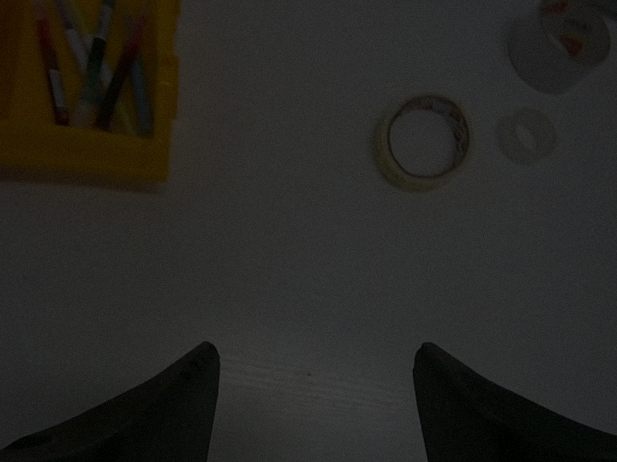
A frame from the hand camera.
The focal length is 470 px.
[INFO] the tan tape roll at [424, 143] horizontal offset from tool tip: right by 9.6 cm
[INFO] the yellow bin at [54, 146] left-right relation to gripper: left
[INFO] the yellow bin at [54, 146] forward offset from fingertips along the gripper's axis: 17.5 cm
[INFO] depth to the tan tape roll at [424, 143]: 41.9 cm
